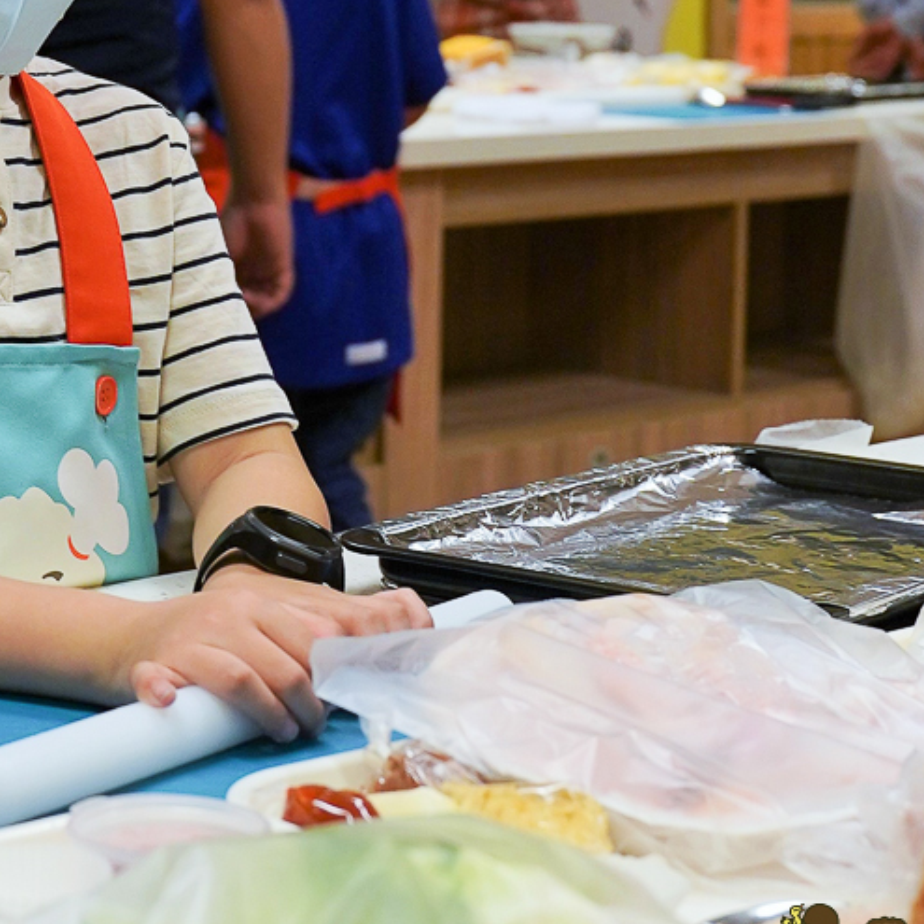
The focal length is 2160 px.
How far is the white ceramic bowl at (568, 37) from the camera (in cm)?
435.2
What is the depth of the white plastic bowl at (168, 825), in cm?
65.9
